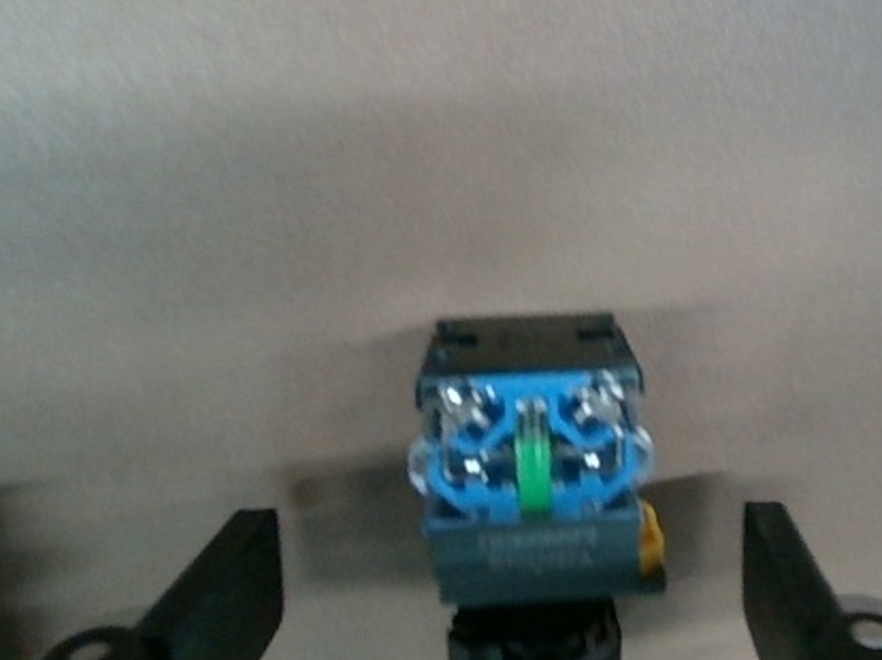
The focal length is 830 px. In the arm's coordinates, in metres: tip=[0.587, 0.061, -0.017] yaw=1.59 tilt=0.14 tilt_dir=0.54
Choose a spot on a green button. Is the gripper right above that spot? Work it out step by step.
Green button: at (529, 492)
Where the gripper would land: (515, 527)
Offset right in the picture ≈ 0.003 m
Offset up in the picture ≈ 0.027 m
Picture right, in the arm's axes = (cos(yaw), sin(yaw)) = (cos(1.59), sin(1.59)) = (-0.019, 1.000)
Picture up, in the arm's axes = (-sin(yaw), cos(yaw)) = (-1.000, -0.019)
Move = offset right × picture right + offset up × picture up = 0.003 × (-0.019, 1.000) + 0.027 × (-1.000, -0.019) = (-0.027, 0.002) m
Target = tip + move = (0.587, 0.061) + (-0.027, 0.002) = (0.560, 0.063) m
Distance to move = √((-0.027)² + 0.002²) = 0.027 m
Lined up (within 0.02 m)? 0.027 ≥ 0.02, so no
